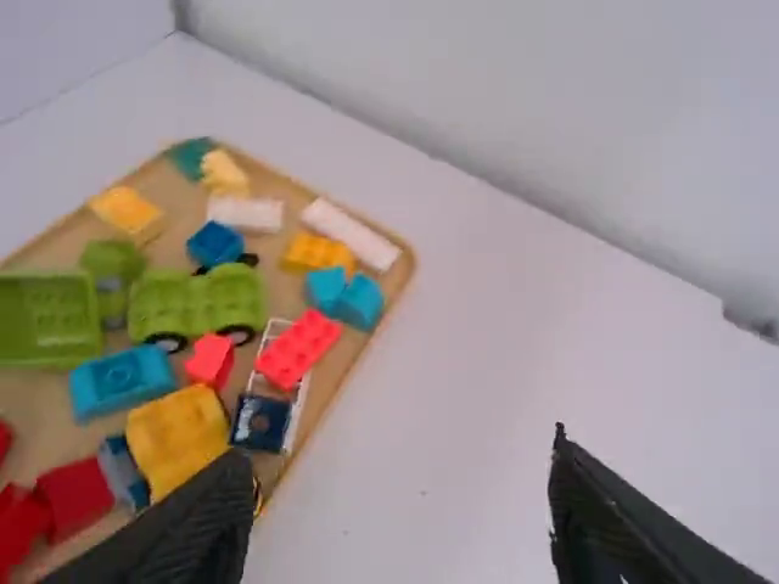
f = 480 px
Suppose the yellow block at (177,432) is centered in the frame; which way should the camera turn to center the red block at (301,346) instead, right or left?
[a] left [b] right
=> [b]
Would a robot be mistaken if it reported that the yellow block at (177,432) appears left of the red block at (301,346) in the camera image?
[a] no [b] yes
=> [a]
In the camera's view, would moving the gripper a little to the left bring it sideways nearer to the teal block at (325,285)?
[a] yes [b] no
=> [a]
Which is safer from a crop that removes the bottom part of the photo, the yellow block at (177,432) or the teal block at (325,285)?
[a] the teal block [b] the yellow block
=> [a]
